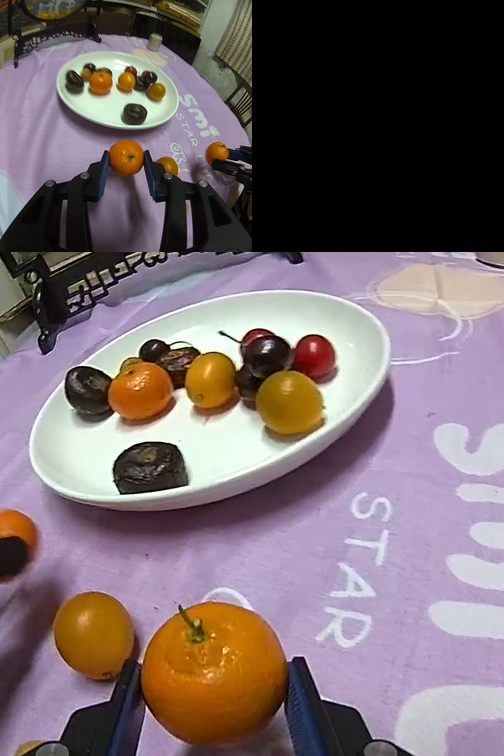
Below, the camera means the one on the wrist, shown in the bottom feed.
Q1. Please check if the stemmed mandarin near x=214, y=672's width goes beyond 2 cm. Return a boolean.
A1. True

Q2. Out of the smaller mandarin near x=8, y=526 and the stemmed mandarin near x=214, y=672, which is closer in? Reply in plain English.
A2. It looks like the stemmed mandarin is nearer.

